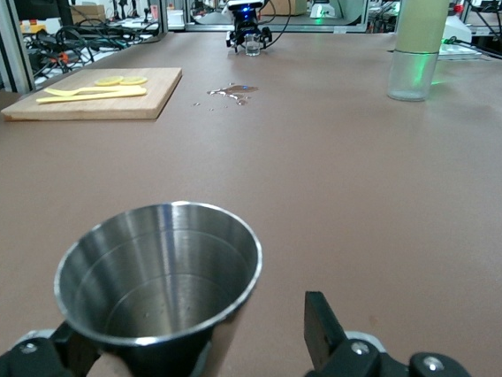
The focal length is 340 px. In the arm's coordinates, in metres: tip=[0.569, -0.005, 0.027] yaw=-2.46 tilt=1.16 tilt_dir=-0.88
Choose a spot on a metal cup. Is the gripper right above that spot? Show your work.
Metal cup: at (158, 284)
Spot straight below the gripper: (213, 352)
Gap right in the picture ≈ -0.015 m
Gap up in the picture ≈ -0.025 m, after correcting for the viewing angle (in raw pixels, the point is above the landing spot)
Picture right, in the arm's axes = (cos(yaw), sin(yaw)) = (cos(-2.46), sin(-2.46)) = (-0.777, -0.630)
Picture up, in the arm's axes = (-sin(yaw), cos(yaw)) = (0.630, -0.777)
Move = gap right × picture right + gap up × picture up = -0.015 × (-0.777, -0.630) + (-0.025) × (0.630, -0.777) = (-0.004, 0.029) m
Target = tip + move = (0.569, -0.005) + (-0.004, 0.029) = (0.565, 0.024) m
Length of the move = √((-0.004)² + 0.029²) = 0.029 m
Lined up (within 0.02 m)? 0.029 ≥ 0.02, so no
